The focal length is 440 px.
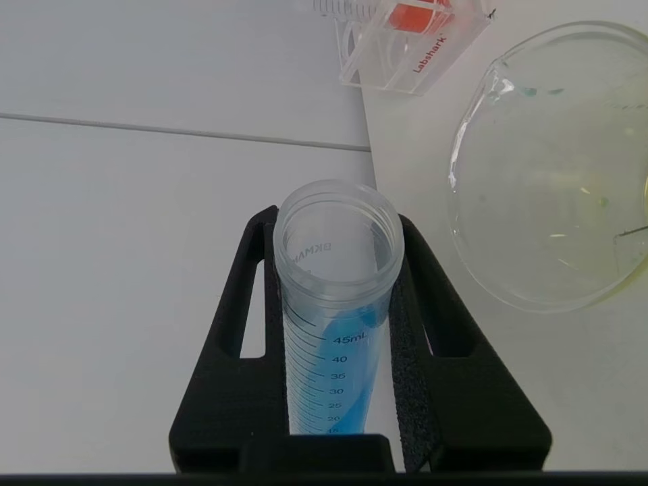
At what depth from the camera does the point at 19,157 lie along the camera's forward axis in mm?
348

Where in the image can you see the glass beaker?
[576, 169]

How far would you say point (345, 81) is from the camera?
33.3 centimetres

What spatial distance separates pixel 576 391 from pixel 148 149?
371 mm

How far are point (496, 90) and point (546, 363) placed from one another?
0.19 metres

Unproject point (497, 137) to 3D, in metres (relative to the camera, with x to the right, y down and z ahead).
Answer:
(0.062, -0.038, 0.161)

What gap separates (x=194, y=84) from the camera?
0.42m

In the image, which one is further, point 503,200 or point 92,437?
point 92,437

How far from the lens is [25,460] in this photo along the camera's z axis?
0.945 ft

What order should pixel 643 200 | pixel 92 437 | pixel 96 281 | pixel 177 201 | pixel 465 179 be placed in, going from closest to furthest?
pixel 465 179 → pixel 643 200 → pixel 92 437 → pixel 96 281 → pixel 177 201

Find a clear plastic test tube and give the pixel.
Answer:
(336, 303)

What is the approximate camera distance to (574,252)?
0.19m

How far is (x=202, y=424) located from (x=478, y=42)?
0.32 m

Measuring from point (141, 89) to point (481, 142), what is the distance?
35.0cm

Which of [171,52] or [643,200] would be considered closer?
[643,200]

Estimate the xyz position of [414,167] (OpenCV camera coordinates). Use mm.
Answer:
(78, -66, 385)

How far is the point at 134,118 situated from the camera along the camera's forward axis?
0.39 metres

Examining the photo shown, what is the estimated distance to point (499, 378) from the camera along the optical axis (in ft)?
0.24

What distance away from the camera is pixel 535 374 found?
0.28 meters

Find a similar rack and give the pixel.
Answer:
(414, 43)
